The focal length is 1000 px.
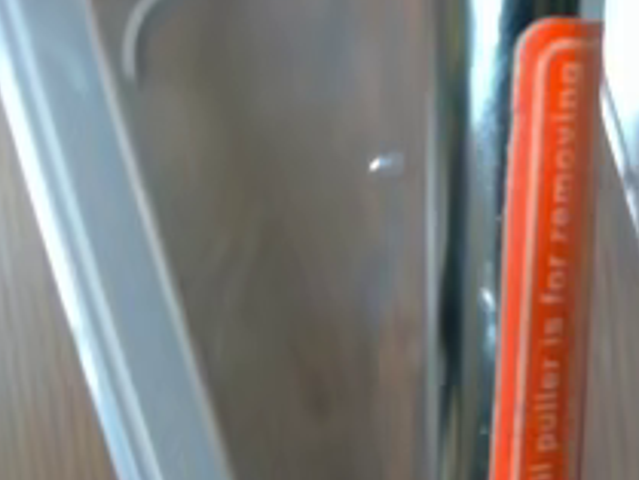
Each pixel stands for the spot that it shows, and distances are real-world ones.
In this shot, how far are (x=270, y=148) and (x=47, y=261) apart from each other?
0.081m

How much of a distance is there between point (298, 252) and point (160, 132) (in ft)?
0.193

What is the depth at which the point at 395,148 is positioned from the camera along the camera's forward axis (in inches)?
13.49

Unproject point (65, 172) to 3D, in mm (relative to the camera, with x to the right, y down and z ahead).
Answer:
(-80, -21, 340)

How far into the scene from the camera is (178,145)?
341 mm

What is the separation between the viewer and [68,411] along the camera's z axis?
335mm

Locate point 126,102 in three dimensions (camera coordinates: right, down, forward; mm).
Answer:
(-61, -44, 342)

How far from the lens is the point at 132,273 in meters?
0.338

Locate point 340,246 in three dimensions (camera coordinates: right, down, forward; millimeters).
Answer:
(8, 3, 341)

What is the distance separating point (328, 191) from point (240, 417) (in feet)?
0.268

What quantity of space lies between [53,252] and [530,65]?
11.53 inches

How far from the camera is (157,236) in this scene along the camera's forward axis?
339 mm

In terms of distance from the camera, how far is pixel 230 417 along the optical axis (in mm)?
336

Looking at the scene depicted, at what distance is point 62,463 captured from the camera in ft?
1.094

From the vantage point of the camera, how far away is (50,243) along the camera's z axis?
13.32 inches

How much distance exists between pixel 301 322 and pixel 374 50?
0.095 meters

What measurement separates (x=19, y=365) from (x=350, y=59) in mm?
148

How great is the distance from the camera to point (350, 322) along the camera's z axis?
33.9 centimetres
